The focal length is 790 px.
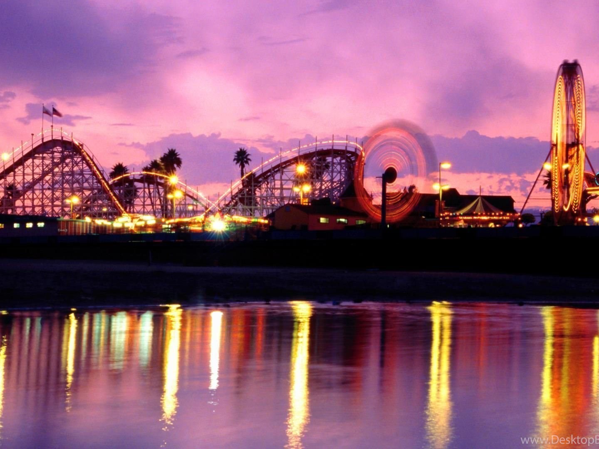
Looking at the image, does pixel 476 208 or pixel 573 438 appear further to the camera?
pixel 476 208

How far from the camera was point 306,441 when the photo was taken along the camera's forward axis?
872 centimetres

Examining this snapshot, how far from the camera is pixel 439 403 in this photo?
10739 millimetres

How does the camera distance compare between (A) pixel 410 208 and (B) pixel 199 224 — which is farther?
(B) pixel 199 224

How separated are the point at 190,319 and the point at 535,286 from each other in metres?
18.3

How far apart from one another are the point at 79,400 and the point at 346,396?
3.68 metres

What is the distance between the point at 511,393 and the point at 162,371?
5.54 metres

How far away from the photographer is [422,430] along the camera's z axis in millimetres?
9258

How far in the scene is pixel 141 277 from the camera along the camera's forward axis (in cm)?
3312

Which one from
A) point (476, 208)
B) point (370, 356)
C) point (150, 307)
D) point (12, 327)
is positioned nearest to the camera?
point (370, 356)

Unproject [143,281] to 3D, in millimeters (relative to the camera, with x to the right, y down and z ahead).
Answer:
(-6261, 2283, 31460)

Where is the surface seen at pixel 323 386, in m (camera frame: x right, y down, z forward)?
(0.35, 2.44, 11.88)

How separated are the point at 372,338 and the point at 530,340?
348 cm

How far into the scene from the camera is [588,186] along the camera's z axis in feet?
207

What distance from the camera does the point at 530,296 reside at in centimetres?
3083

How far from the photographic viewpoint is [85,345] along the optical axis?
15786 mm

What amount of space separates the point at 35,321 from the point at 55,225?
62.0 m

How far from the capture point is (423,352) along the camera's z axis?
606 inches

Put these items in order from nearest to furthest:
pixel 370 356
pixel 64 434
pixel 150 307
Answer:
pixel 64 434, pixel 370 356, pixel 150 307

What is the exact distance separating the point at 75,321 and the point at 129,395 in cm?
986

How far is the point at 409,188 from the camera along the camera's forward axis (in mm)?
63120

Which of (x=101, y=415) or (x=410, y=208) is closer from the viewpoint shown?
(x=101, y=415)

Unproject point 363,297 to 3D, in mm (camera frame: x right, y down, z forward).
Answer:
(2368, 2709, 29085)
